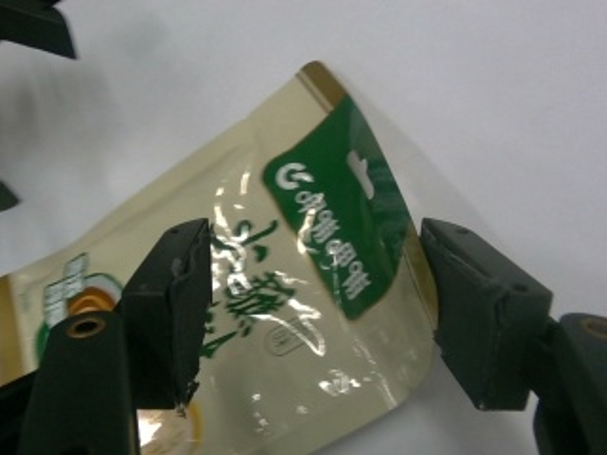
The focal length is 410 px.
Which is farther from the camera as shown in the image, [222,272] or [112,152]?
[112,152]

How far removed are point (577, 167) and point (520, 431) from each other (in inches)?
3.22

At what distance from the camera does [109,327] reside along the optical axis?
2.54 inches

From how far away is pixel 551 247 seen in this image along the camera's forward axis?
0.423 feet

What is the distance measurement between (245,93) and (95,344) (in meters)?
0.152

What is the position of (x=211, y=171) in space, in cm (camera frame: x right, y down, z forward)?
(-4.0, -2.4, 17.5)

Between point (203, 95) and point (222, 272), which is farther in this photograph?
point (203, 95)

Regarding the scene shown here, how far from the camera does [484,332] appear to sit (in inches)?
2.97

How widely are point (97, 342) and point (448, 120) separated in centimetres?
13.8

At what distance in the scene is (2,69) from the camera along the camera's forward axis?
0.867 ft

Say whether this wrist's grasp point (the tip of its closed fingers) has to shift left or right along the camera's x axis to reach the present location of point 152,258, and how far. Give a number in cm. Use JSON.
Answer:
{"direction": "left", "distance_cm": 3.2}

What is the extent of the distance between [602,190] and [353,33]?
0.114 metres

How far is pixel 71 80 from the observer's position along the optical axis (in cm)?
23.7

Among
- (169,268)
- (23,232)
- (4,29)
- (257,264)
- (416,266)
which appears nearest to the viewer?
(169,268)

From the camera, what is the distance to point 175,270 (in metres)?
0.077

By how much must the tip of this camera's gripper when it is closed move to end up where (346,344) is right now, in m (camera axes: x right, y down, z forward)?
(0.011, 0.030, 0.016)

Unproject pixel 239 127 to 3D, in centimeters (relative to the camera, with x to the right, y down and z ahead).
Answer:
(-2.8, -4.4, 18.1)

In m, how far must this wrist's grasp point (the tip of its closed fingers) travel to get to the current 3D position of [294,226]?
0.039

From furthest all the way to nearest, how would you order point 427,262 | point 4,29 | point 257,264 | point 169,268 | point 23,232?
point 23,232, point 4,29, point 257,264, point 427,262, point 169,268

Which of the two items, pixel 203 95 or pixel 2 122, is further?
pixel 2 122

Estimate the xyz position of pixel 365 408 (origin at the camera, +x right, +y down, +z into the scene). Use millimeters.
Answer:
(18, 52, 120)

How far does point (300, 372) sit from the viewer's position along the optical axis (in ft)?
0.424

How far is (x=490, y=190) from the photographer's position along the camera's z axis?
0.461 ft

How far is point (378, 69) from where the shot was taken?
0.562 feet

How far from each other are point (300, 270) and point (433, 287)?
5.7 cm

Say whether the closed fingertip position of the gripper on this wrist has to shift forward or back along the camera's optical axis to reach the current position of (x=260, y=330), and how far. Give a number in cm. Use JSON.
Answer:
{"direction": "forward", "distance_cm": 2.5}
